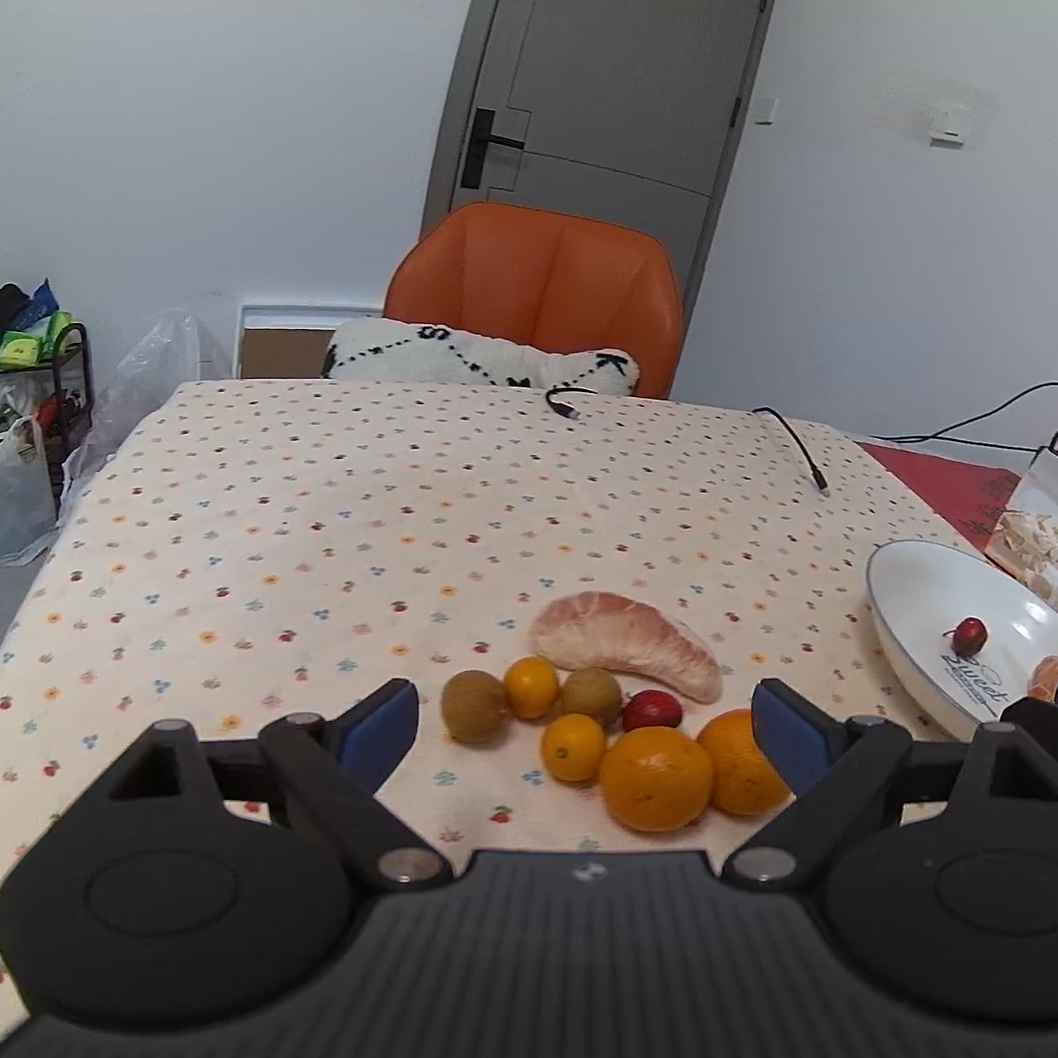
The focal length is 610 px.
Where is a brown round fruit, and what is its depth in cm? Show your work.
Location: (474, 703)
Edge pixels: (469, 671), (478, 743)
Size in the image = sqrt((478 - 469)^2 + (743 - 671)^2) = 73 px
Physical size ≈ 2.7 cm
Distance = focal length * physical size / size in the image = 610 * 2.7 / 73 = 22.6 cm
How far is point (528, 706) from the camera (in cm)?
22.5
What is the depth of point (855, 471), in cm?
58.4
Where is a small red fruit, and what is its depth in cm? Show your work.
Location: (651, 706)
Edge pixels: (622, 711), (681, 707)
Size in the image = sqrt((681 - 622)^2 + (711 - 707)^2) = 59 px
Physical size ≈ 2.3 cm
Distance = focal length * physical size / size in the image = 610 * 2.3 / 59 = 23.8 cm
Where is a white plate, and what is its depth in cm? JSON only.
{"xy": [922, 585], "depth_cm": 36.3}
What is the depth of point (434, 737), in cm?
21.7
